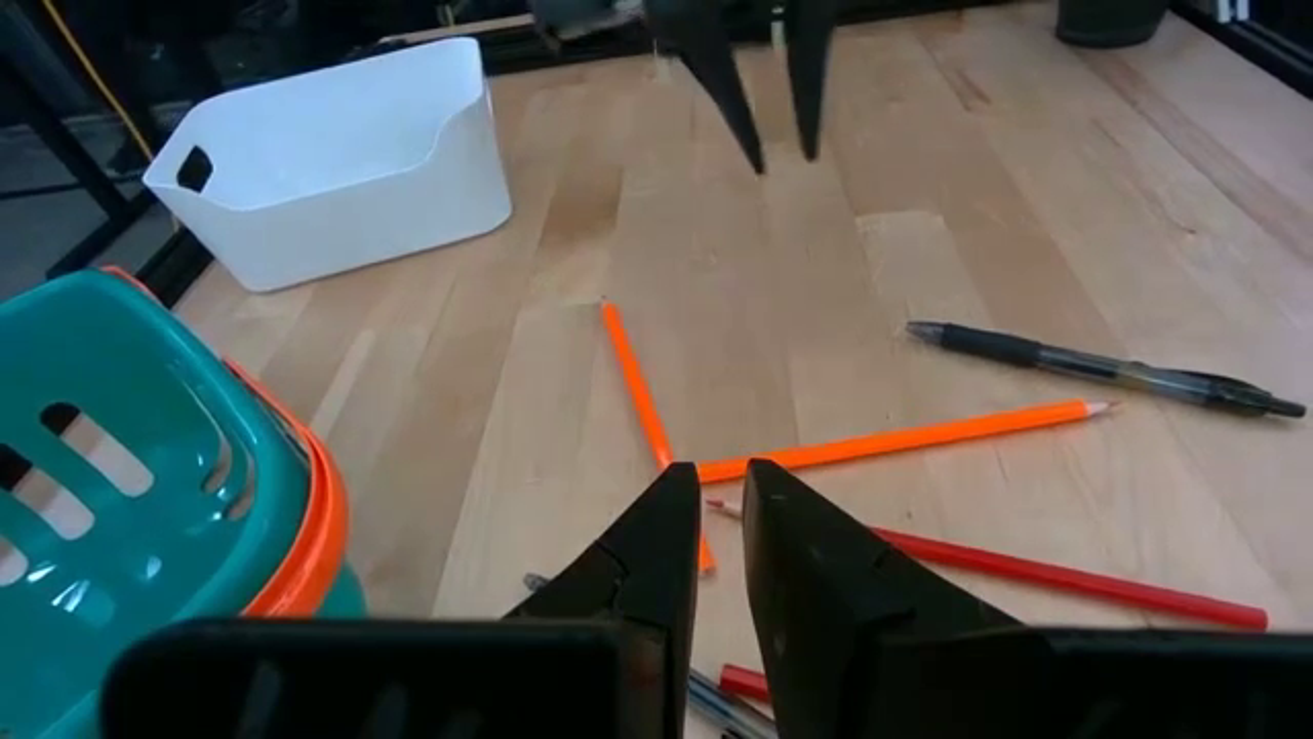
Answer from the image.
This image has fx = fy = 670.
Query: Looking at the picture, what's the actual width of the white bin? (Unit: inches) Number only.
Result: 7
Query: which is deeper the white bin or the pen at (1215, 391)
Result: white bin
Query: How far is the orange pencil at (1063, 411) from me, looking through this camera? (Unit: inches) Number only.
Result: 10
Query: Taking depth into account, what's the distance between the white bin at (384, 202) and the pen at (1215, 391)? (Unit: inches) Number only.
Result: 16
